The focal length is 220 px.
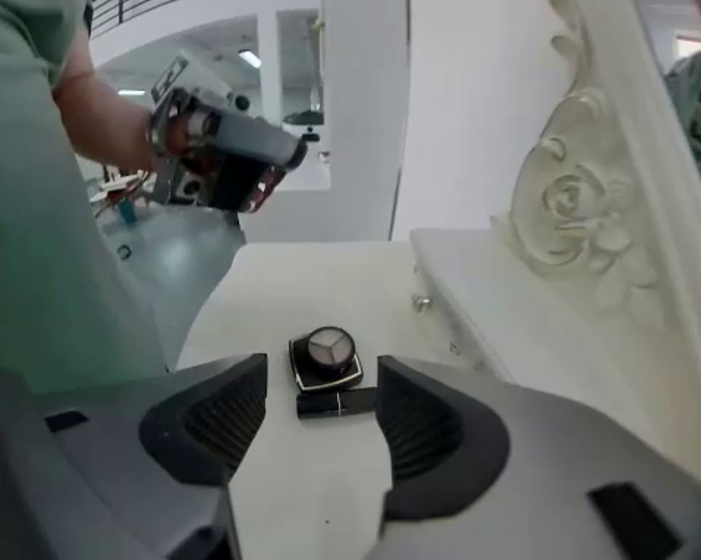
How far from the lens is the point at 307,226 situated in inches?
31.46

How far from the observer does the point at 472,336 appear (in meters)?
0.17

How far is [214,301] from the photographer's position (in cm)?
28.5

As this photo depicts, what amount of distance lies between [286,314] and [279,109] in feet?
9.53

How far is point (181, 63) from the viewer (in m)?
0.11

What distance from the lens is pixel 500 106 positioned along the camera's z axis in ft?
0.77

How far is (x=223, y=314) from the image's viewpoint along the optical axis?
269 millimetres

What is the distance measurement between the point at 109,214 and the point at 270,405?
3.70 meters

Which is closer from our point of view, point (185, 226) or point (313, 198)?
point (313, 198)

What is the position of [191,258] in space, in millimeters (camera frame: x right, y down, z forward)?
(-1301, -147, 1530)

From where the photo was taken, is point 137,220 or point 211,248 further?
point 137,220

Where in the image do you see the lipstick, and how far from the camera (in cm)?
(335,405), 19.1 cm

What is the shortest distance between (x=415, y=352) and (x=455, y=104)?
45.3cm

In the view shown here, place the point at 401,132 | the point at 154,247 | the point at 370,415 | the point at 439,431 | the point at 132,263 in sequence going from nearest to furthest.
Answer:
the point at 439,431, the point at 370,415, the point at 401,132, the point at 132,263, the point at 154,247

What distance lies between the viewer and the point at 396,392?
8.7cm

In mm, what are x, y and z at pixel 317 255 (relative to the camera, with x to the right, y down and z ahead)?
(-59, -43, 393)

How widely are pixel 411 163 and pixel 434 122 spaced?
184mm

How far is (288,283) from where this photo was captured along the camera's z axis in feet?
1.08
